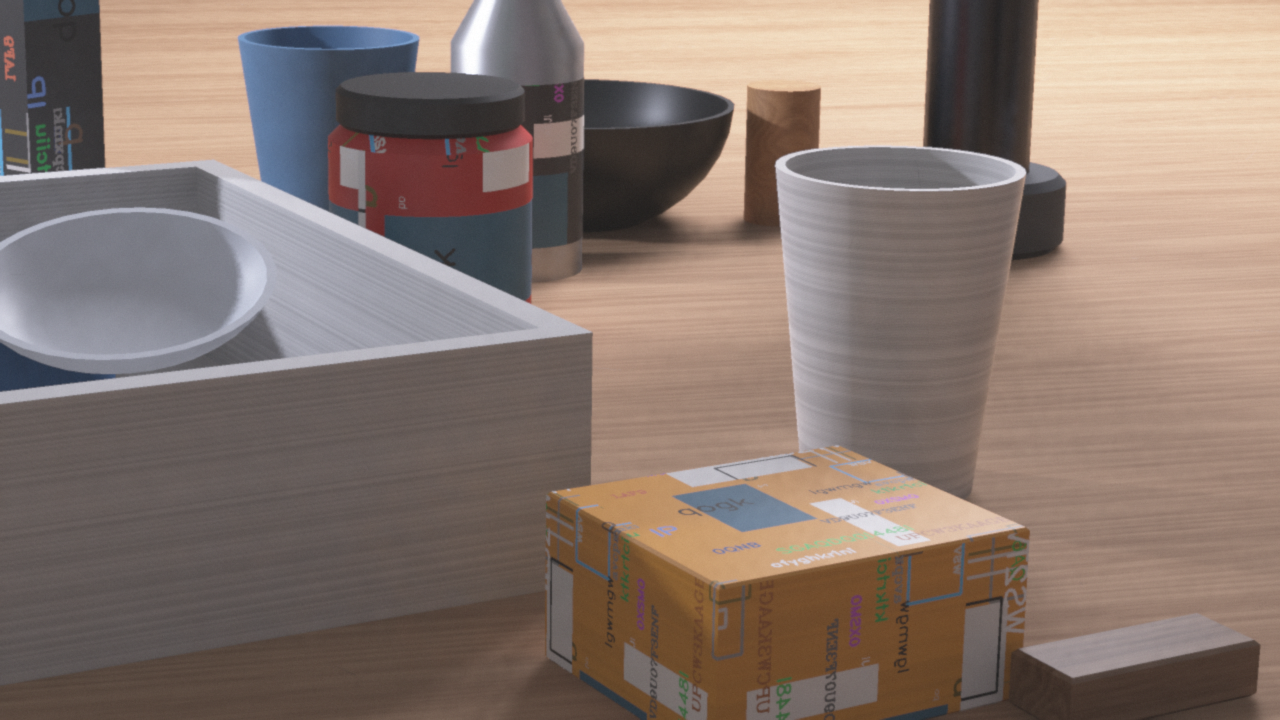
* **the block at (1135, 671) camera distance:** 0.652 m.
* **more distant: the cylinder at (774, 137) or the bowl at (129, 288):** The cylinder.
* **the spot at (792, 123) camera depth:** 1.239 m.
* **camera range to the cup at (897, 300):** 0.797 m.
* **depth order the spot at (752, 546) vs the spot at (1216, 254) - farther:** The spot at (1216, 254).
